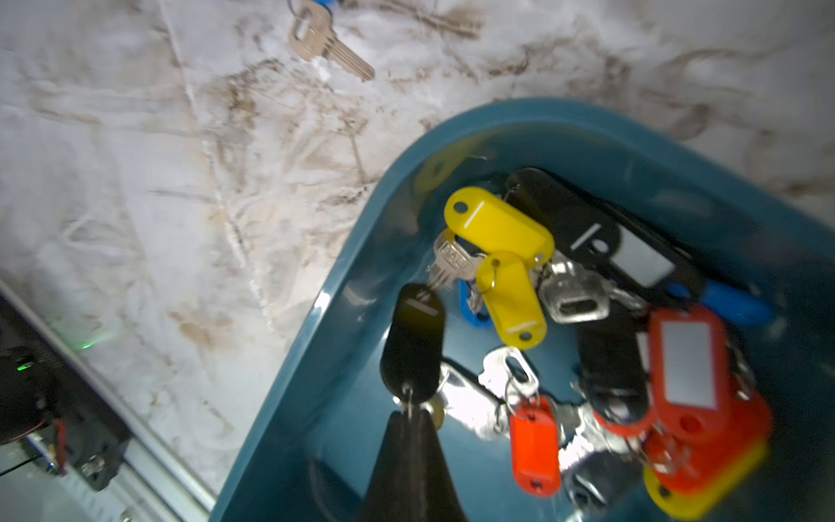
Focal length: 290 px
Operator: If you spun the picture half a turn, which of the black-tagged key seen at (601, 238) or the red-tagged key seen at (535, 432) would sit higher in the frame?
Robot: The red-tagged key
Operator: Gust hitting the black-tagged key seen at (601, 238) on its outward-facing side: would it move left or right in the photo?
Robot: Left
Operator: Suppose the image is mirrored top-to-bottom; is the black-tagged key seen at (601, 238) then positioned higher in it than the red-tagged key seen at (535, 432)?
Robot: No
